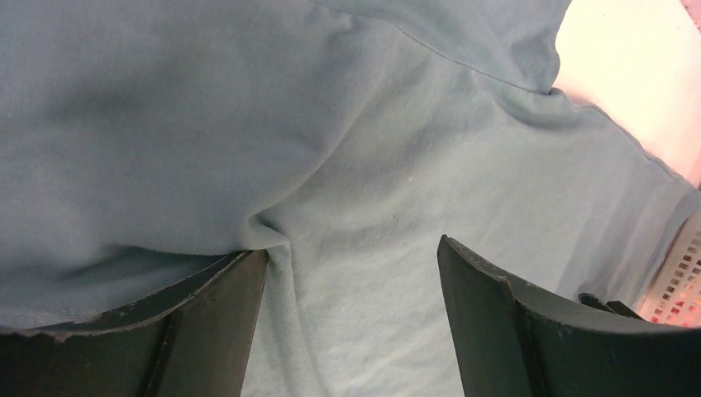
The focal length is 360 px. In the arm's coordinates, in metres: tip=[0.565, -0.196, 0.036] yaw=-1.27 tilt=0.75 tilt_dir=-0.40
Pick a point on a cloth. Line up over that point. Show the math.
Cloth: pixel (322, 131)
Where the gripper would land: (334, 231)
Gap right in the image ≈ -0.007 m
Gap up in the image ≈ 0.045 m
Image right, in the arm's axes = (cos(yaw), sin(yaw)) = (cos(-1.27), sin(-1.27)) = (0.296, -0.955)
Image up, in the arm's axes = (-sin(yaw), cos(yaw)) = (0.955, 0.296)
Move = gap right × image right + gap up × image up = -0.007 × (0.296, -0.955) + 0.045 × (0.955, 0.296) = (0.041, 0.020) m
Goal = tip + move = (0.565, -0.196) + (0.041, 0.020) = (0.606, -0.176) m
Distance to move = √(0.041² + 0.020²) = 0.046 m
Lined up to begin with (within 0.02 m)? 0.046 ≥ 0.02, so no
